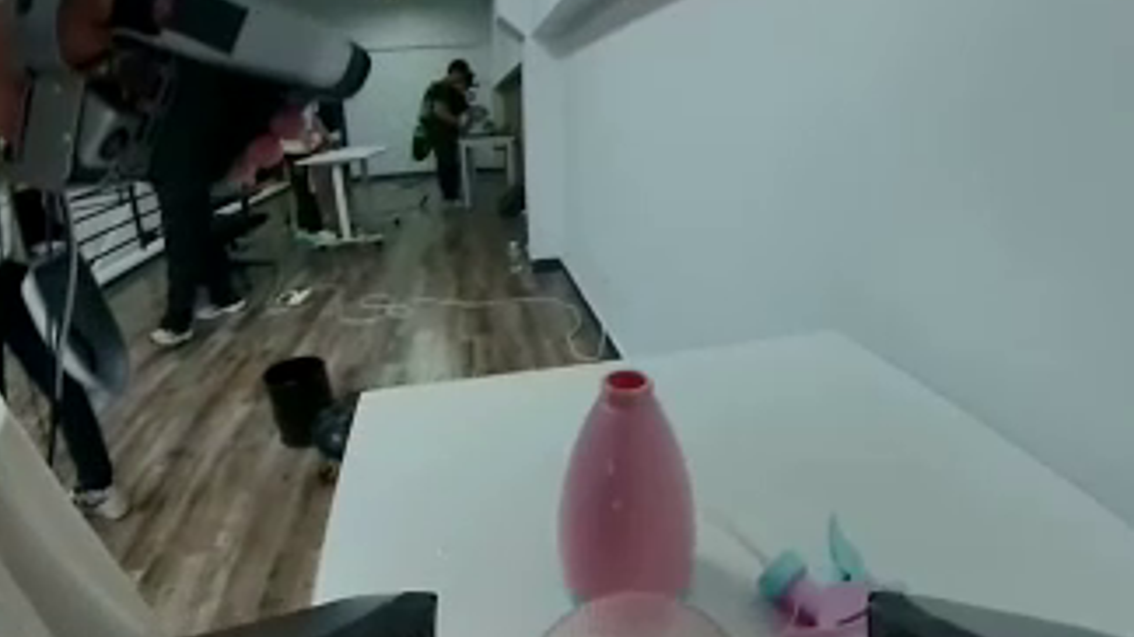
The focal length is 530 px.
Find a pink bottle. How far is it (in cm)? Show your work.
Location: (621, 495)
Edge pixels: (565, 484), (691, 484)
Size in the image = 691 - 565 = 126 px
Actual size ~ 6.8 cm
Distance from the camera = focal length * actual size / size in the image = 530 * 6.8 / 126 = 28.6 cm
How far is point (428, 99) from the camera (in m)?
4.722
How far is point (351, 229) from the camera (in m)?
4.181
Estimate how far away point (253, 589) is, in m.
1.122
